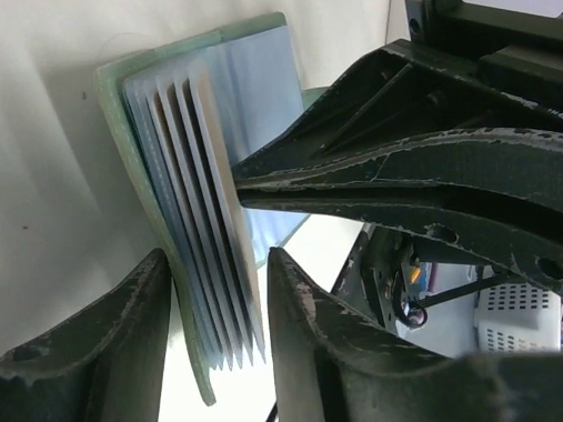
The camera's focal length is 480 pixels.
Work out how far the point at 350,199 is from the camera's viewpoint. 175 millimetres
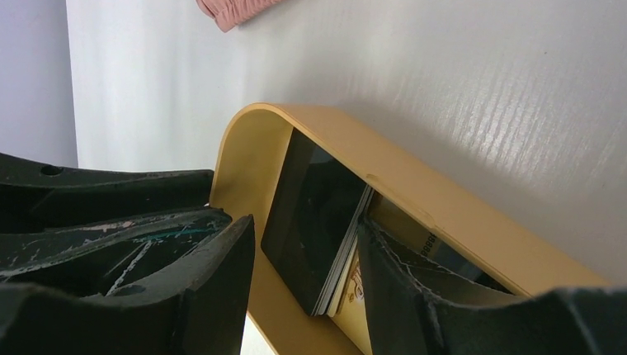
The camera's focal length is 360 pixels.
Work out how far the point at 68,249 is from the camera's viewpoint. 141 millimetres
